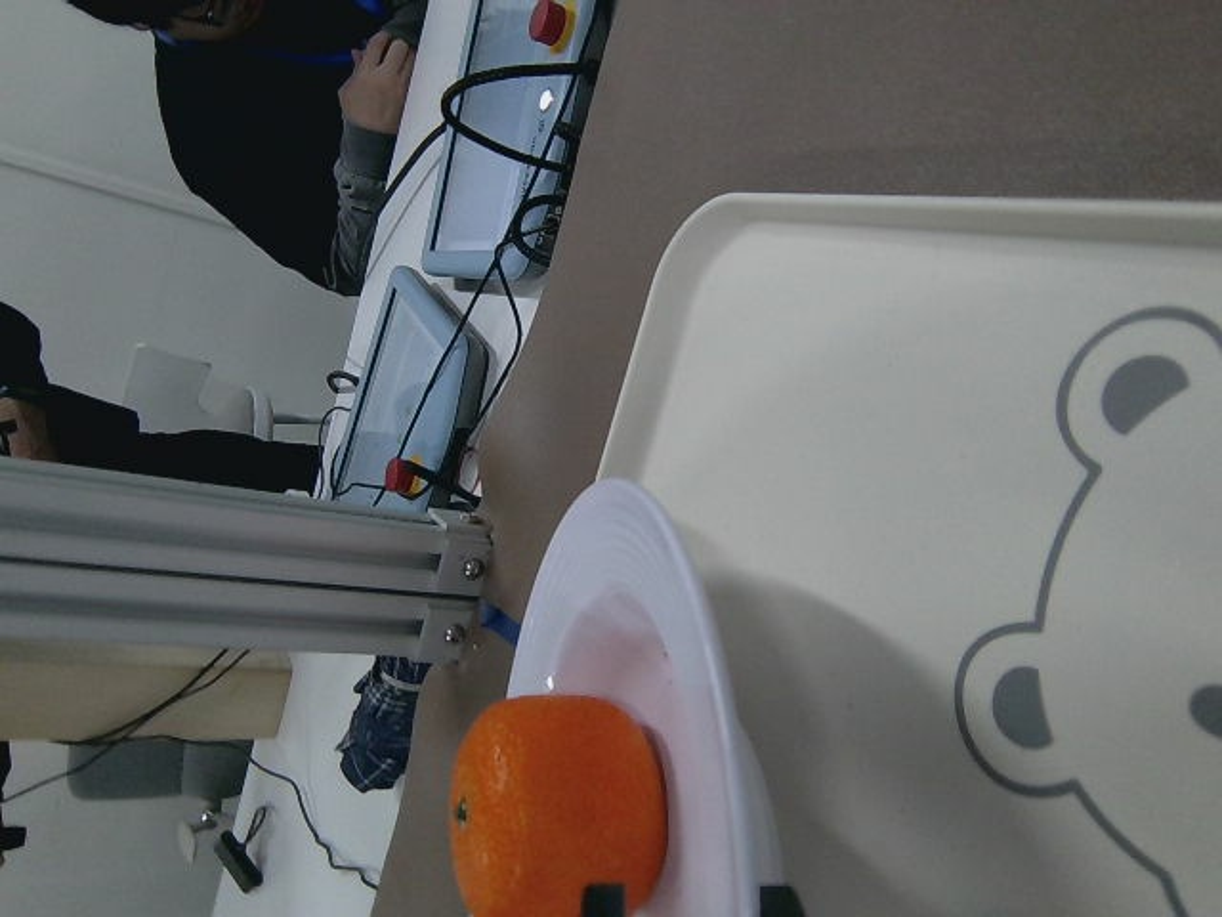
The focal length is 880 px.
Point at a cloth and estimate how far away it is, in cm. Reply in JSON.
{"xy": [375, 746], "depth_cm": 67.5}
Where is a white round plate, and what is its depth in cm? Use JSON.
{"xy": [617, 629], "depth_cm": 24.8}
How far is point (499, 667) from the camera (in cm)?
38.6
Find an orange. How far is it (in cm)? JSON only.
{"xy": [558, 791], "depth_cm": 19.8}
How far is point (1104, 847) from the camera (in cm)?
17.1
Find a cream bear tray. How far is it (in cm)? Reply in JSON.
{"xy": [923, 425], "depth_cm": 22.1}
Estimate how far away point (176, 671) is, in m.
0.985
